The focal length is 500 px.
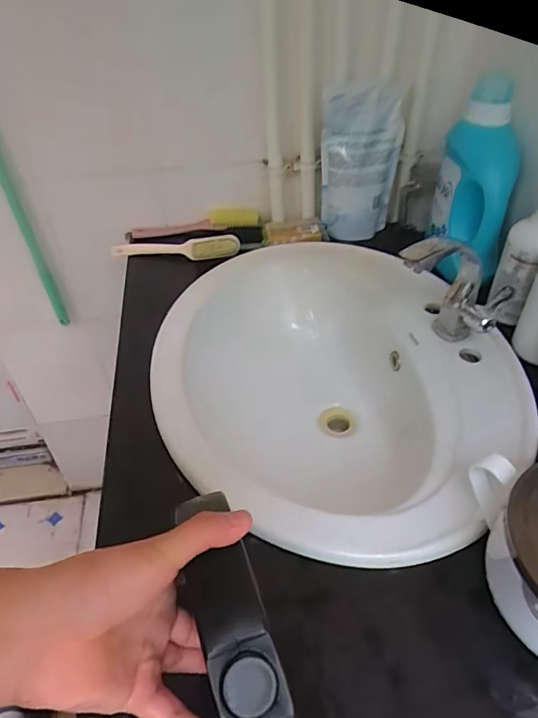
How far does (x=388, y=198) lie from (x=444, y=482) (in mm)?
508

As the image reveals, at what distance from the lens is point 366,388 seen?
2.434ft

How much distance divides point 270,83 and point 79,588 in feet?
2.36

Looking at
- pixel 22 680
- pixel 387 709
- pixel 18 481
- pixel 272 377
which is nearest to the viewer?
pixel 22 680

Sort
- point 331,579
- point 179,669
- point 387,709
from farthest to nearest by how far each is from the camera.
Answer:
1. point 331,579
2. point 387,709
3. point 179,669

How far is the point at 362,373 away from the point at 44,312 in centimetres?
70.6

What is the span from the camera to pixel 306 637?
419 mm

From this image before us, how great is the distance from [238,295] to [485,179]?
364 mm

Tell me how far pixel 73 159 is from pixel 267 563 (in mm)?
753

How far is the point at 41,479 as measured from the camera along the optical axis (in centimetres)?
145.2

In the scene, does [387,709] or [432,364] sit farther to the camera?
[432,364]

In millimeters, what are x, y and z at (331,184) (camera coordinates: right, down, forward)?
(99, -278, 797)

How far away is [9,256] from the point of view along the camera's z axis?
3.251 feet

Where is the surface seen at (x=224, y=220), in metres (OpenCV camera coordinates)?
(-0.078, -0.239, 0.870)

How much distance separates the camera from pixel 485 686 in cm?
38.8

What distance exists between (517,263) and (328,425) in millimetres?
335

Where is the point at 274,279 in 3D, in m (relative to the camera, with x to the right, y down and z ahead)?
(0.009, -0.119, 0.755)

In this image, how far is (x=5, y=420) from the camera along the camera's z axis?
4.585 ft

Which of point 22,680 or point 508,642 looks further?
point 508,642

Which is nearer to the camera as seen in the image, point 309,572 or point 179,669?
point 179,669

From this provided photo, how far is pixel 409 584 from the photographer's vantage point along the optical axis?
0.45 metres

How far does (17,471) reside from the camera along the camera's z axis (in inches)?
57.07

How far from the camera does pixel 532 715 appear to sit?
0.37 meters
